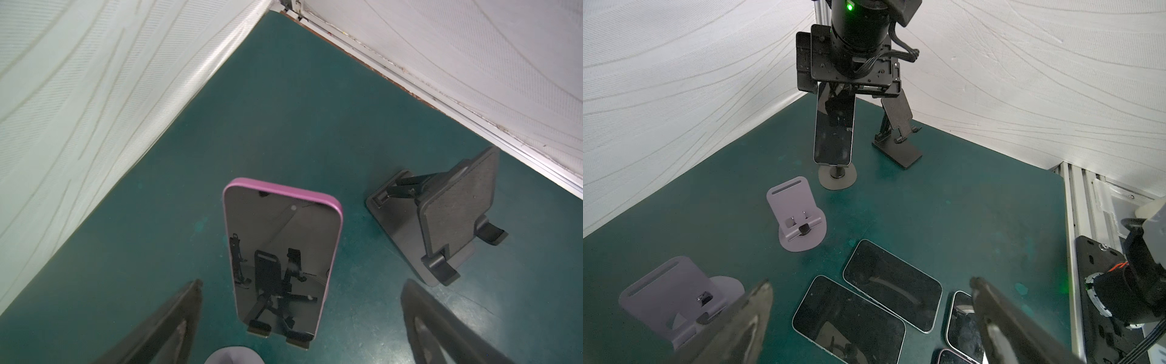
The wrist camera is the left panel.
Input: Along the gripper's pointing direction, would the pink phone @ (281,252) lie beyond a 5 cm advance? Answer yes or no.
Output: No
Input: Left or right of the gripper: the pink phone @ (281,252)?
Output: Left
